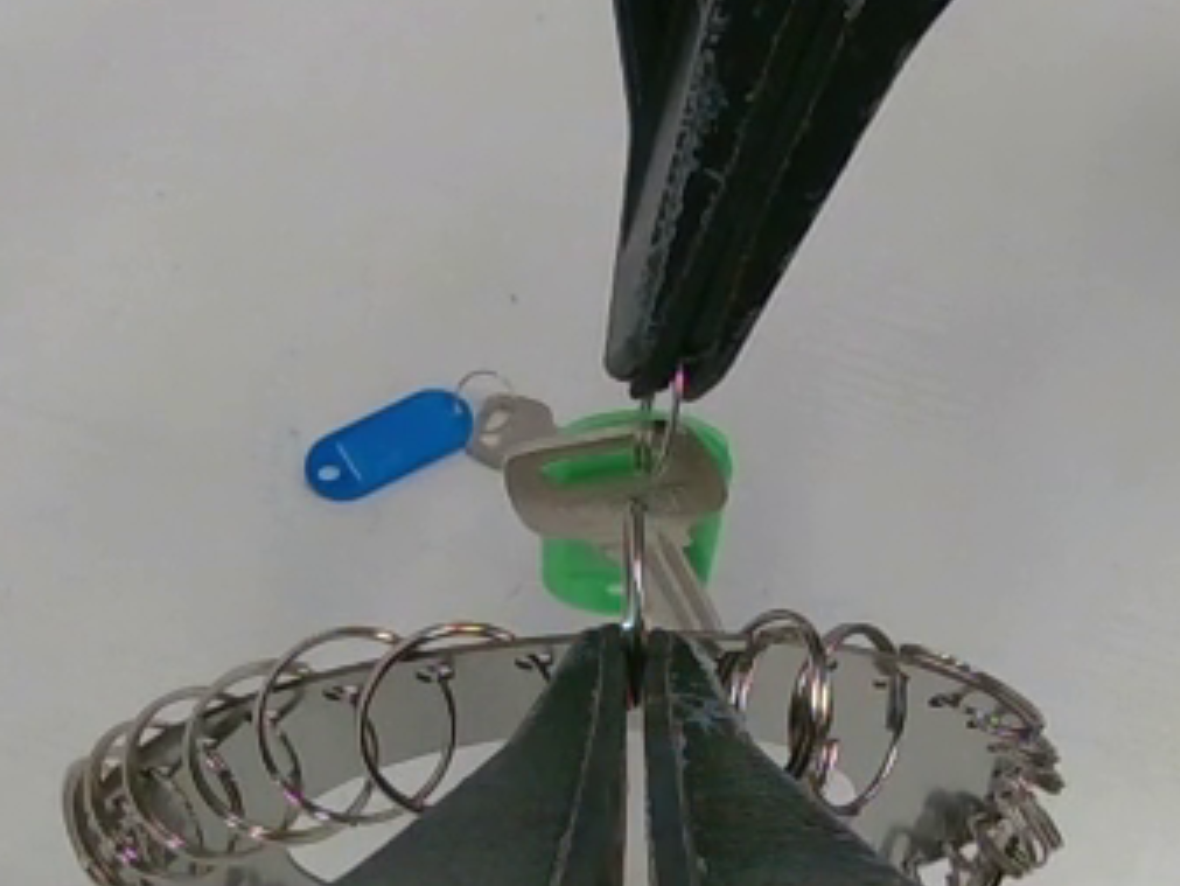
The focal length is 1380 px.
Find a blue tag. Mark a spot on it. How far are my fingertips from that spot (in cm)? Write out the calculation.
Where the fingertips would meet: pixel (632, 663), depth ≈ 14.9 cm
Blue tag: pixel (411, 432), depth ≈ 38.0 cm
Forward = object depth - fingertip depth = 38.0 - 14.9 = 23.1 cm
Right of the fingertips ≈ -6.4 cm
Down from the fingertips ≈ -3.7 cm
Straight-line distance = √(forward² + right² + down²) = √(23.1² + (-6.4)² + (-3.7)²) = 24.3 cm
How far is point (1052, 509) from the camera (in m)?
0.39
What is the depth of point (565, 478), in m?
0.15
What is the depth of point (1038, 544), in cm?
38.0
